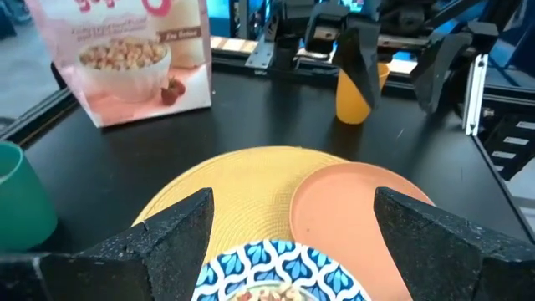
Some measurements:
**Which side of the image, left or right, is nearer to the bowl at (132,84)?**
Left.

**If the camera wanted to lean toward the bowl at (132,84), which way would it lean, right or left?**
Left.

